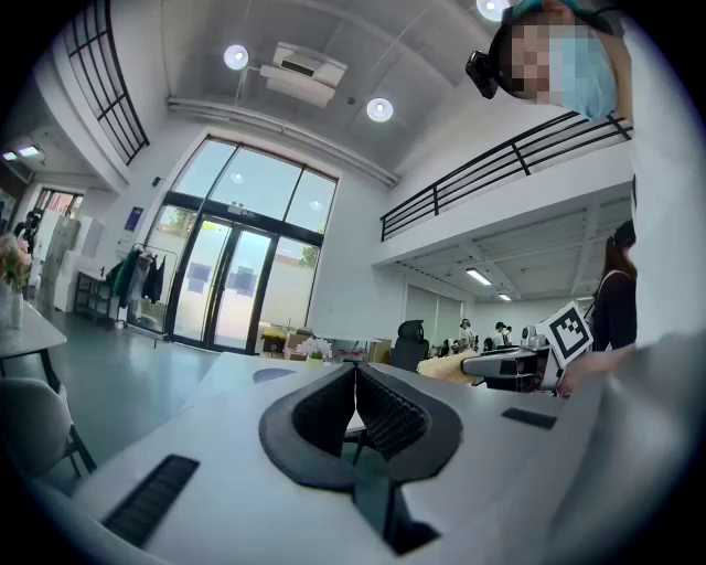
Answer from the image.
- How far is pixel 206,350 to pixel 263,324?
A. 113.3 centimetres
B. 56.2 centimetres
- A. 113.3 centimetres
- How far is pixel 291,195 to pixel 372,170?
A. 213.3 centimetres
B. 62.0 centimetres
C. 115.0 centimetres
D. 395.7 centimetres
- A. 213.3 centimetres
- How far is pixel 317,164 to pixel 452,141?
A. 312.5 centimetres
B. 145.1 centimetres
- A. 312.5 centimetres
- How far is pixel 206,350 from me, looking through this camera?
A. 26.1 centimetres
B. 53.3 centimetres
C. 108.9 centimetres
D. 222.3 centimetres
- D. 222.3 centimetres
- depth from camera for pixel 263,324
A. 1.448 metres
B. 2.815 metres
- B. 2.815 metres
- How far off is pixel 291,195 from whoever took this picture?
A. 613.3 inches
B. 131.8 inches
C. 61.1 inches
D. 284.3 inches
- B. 131.8 inches
